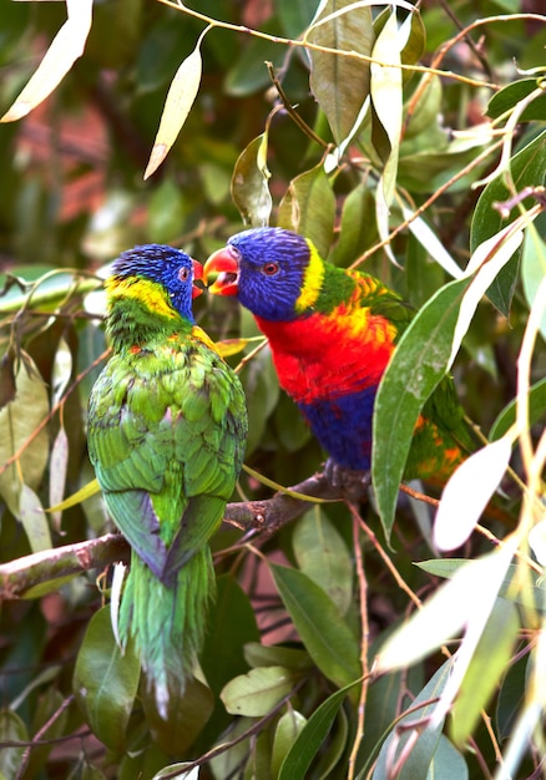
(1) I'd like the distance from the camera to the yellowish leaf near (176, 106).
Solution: about 77.9 centimetres
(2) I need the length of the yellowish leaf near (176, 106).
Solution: about 8.7 centimetres
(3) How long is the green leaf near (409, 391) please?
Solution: about 12.7 centimetres
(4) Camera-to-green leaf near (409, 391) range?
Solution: about 71.7 centimetres
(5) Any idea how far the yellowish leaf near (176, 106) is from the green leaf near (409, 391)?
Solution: about 20.3 centimetres
